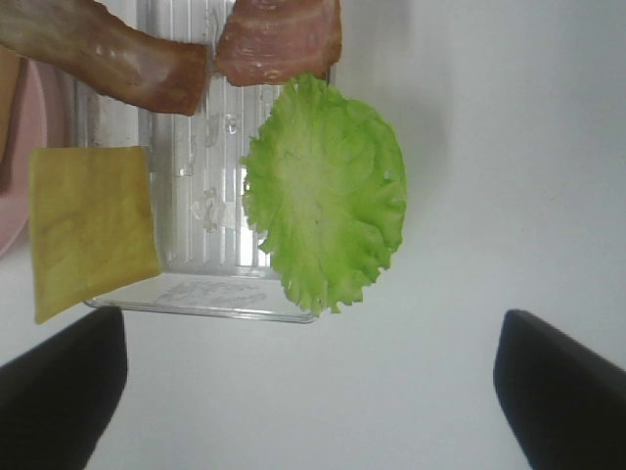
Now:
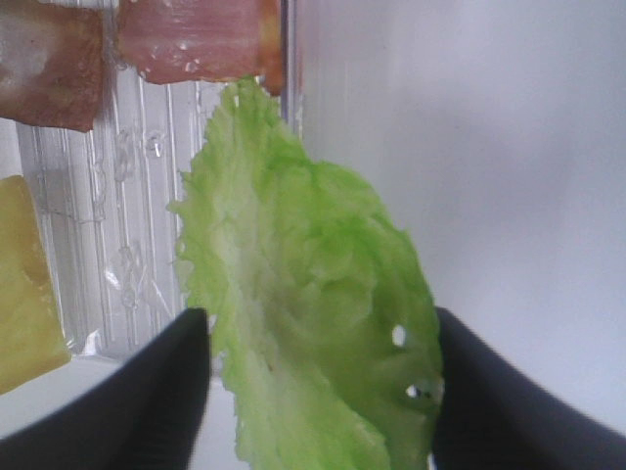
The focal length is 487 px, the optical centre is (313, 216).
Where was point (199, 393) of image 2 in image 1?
on the gripper
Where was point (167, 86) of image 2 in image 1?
[242, 90]
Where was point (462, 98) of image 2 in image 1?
[413, 92]
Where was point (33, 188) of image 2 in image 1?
[146, 155]
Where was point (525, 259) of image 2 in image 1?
[453, 183]
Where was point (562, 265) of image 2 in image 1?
[473, 185]
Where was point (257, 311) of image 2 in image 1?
[310, 193]
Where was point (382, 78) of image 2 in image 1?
[369, 82]
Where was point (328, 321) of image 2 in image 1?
[354, 179]
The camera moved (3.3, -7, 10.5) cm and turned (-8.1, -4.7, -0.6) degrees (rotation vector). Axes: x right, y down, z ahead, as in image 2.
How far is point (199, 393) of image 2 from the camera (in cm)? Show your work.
Match in image 1: it moves with the camera, so can't triangulate
Depth by eye: about 10.9 cm
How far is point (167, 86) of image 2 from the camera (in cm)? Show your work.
Match in image 1: (242, 90)
Lens distortion: small
Corrected for the turn = (242, 90) rotated by (8.1, 4.7, 0.6) degrees = (282, 14)
Parallax in x = 282 - 167 = 115 px
Pixels from centre = 282 - 313 = -31 px
Depth = (focal length * move right - pixels from centre * move ahead) / parallax = (487 * 3.3 - (-31) * 10.5) / 115 = (1607.1 - (-325.5)) / 115 = 1932.6 / 115 = 16.8 cm
